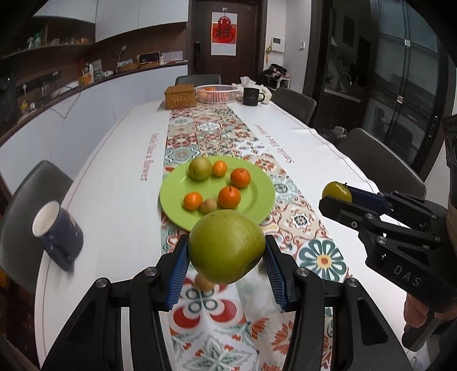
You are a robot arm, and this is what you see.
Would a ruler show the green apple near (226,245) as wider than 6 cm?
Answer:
No.
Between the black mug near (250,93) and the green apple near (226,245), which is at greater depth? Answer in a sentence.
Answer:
Given the black mug near (250,93) and the green apple near (226,245), the farther one from the lens is the black mug.
